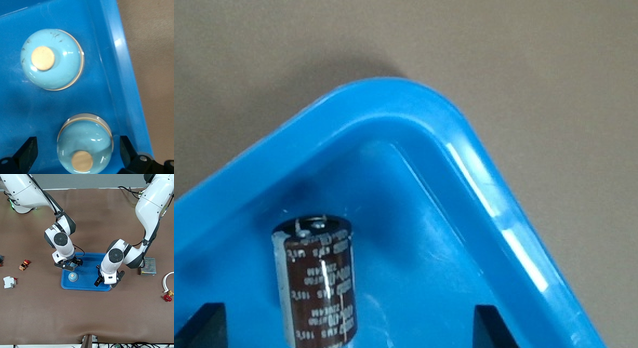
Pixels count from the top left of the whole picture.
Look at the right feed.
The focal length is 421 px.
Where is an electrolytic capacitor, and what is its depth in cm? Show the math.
Pixel: (316, 282)
Edge pixels: (279, 287), (353, 282)
Size in the image = √((353 - 279)² + (287 - 282)²) = 74 px
True size ≈ 2.8 cm
Depth = focal length · true size / size in the image = 421 · 2.8 / 74 = 15.9 cm
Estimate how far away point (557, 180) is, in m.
0.189
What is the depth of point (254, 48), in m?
0.161
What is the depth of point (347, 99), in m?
0.139
